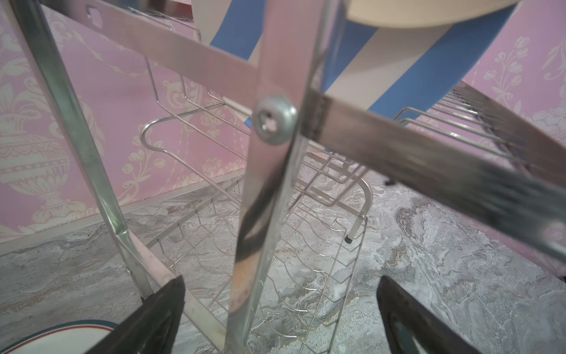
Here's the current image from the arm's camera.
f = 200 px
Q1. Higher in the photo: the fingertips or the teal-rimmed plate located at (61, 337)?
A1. The fingertips

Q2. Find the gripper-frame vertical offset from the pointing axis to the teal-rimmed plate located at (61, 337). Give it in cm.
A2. 17.0 centimeters down

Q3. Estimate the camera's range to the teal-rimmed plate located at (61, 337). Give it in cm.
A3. 22.6 centimeters

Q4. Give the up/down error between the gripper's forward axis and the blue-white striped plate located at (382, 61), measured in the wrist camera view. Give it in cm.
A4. 9.1 centimeters up

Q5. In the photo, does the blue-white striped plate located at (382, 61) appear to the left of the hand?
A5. No

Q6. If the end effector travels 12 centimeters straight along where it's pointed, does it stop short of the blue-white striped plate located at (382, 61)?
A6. No

